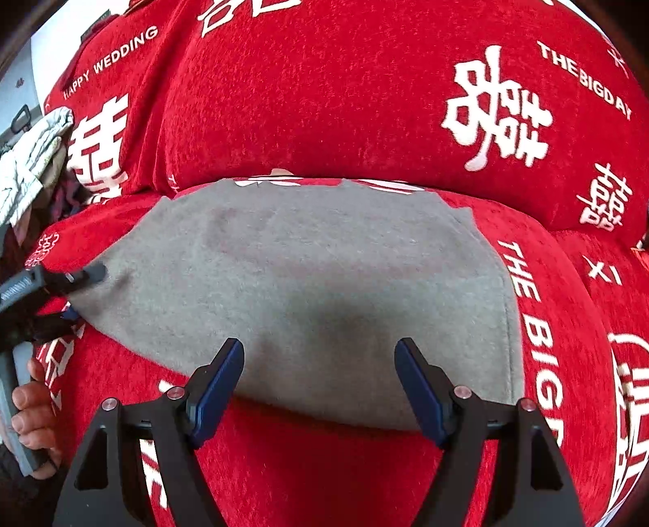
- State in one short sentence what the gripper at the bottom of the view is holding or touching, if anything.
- The gripper's jaws are open and don't appear to be holding anything.
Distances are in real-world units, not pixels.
- What distance separates the spot at pixel (278, 415) from the spot at pixel (427, 216)? Reply in plain English.
- It comes to 24.5 centimetres.
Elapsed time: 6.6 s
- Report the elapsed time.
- 6.6 seconds
- What's the distance between the spot at pixel (245, 162) and the grey folded garment @ (325, 276)? Reply in plain English.
- ~28.5 centimetres
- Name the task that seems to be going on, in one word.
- Folding
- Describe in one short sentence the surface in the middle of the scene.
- It is a soft red fabric printed with white Chinese characters and English words.
